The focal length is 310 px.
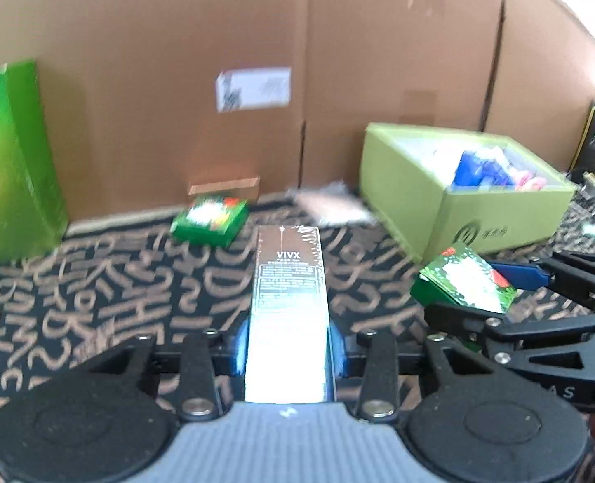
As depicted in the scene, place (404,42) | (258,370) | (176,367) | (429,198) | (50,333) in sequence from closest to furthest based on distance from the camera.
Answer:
1. (176,367)
2. (258,370)
3. (50,333)
4. (429,198)
5. (404,42)

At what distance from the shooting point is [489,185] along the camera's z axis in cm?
26.3

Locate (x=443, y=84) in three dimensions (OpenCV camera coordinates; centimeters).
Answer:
(21.4, -22.9, 36.8)

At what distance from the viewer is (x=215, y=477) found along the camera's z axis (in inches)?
1.58

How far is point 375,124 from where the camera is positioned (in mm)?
362

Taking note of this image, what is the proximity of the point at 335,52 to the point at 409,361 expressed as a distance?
330 millimetres

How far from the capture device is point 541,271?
16.3 centimetres

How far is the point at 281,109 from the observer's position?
32.5cm

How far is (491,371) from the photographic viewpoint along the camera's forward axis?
0.226 feet

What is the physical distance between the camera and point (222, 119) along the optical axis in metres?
0.311

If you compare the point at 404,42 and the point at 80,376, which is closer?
the point at 80,376

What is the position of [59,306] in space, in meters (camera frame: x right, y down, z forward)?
(-0.207, 0.057, 0.204)

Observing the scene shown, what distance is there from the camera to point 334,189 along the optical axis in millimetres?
399

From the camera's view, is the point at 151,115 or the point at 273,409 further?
the point at 151,115

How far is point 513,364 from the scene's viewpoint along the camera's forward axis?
0.334 ft

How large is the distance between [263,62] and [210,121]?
0.088 m

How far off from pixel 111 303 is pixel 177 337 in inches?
2.81

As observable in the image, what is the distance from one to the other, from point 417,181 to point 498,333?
7.26 inches

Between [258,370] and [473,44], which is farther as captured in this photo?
[473,44]

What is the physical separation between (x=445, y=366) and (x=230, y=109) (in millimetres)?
316

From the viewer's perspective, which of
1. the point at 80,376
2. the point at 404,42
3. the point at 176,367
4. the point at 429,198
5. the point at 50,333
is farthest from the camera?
the point at 404,42

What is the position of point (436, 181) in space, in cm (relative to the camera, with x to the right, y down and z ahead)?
(12.3, -5.2, 24.6)

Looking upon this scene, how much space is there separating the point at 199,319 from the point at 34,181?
22.0cm
